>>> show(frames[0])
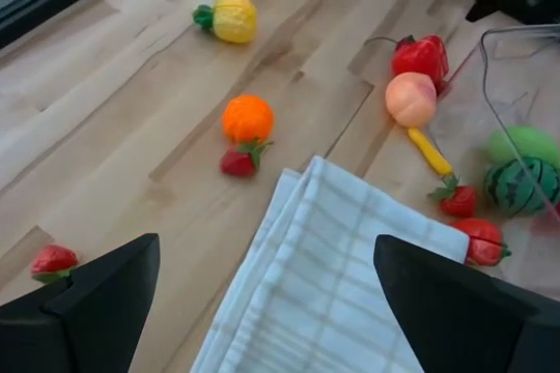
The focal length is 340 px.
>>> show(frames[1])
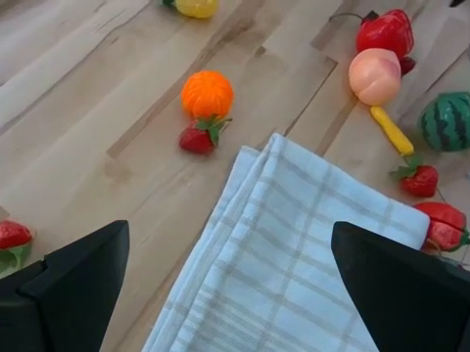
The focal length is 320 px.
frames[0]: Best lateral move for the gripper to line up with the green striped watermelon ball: right.
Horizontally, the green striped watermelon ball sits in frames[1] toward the right.
